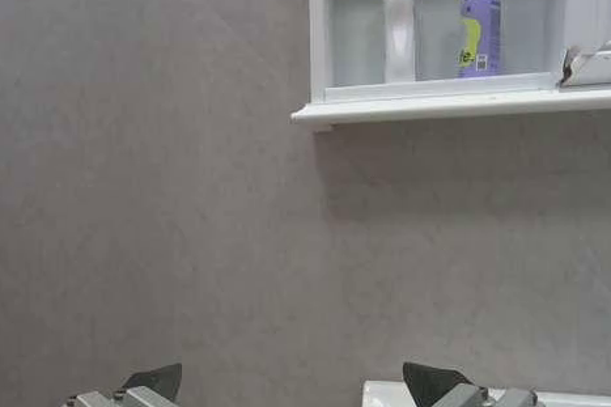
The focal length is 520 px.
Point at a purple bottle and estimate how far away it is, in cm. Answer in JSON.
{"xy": [479, 60], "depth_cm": 58.7}
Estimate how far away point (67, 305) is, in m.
0.898
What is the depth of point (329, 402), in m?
0.791
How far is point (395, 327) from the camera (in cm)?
74.4
